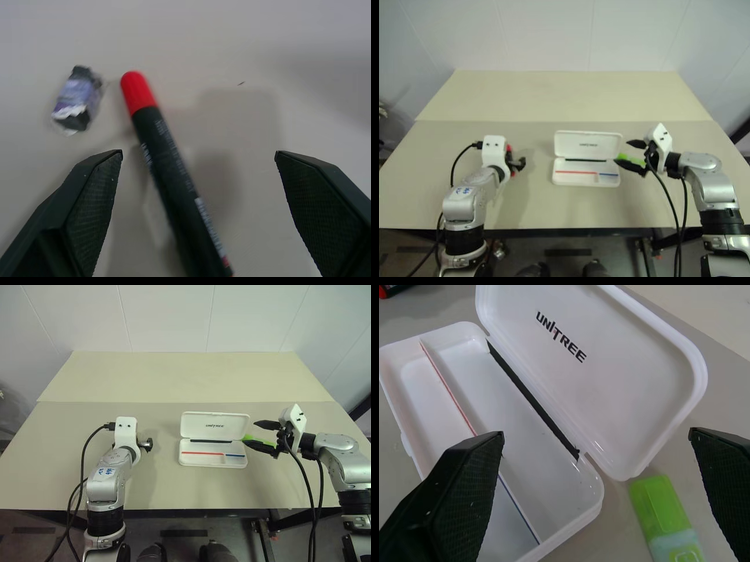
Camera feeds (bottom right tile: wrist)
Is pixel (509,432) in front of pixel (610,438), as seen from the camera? No.
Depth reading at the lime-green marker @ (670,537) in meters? 0.148 meters.
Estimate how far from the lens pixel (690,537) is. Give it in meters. 0.148 meters.
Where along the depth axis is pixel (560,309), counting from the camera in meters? 0.164 meters.
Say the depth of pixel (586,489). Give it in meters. 0.175 meters.
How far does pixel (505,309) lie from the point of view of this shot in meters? 0.212 meters.
